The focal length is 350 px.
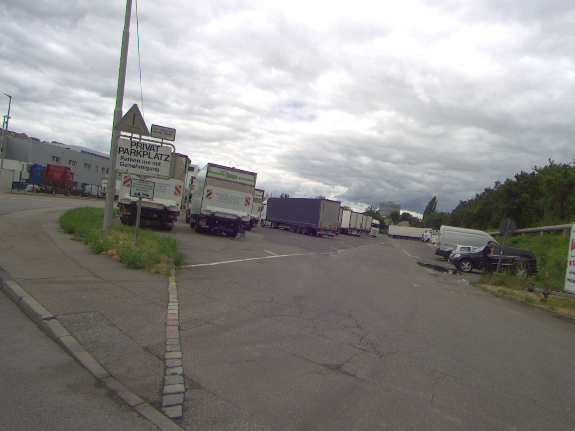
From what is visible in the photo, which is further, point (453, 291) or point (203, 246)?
point (203, 246)

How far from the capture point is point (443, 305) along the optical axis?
7.84 m

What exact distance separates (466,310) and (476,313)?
0.24m

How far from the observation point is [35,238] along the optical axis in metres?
10.3

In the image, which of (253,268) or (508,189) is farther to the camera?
(508,189)

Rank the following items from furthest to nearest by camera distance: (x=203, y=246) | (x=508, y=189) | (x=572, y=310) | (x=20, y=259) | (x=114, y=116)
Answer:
(x=508, y=189)
(x=203, y=246)
(x=114, y=116)
(x=572, y=310)
(x=20, y=259)

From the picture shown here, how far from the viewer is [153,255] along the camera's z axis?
797 cm

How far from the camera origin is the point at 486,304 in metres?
8.77

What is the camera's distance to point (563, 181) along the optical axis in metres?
38.0

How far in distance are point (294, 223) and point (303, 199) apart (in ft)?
10.9

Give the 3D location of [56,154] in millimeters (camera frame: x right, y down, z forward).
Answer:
(-50536, -12752, 82224)

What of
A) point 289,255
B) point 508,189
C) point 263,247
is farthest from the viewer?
point 508,189

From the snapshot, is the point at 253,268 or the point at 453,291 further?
the point at 453,291

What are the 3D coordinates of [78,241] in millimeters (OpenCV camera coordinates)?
(-5758, 715, 10222)

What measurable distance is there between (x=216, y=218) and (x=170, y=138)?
9.32 meters

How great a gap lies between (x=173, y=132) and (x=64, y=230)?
5.84 metres

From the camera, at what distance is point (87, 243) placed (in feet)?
32.1

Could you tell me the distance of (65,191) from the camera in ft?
165

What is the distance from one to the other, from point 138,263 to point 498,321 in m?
7.39

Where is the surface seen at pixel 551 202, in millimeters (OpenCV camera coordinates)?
(30732, -1442, 39290)

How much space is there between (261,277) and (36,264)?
4.32 meters

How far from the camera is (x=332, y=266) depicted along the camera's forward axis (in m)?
12.6

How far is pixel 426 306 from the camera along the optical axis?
743 centimetres
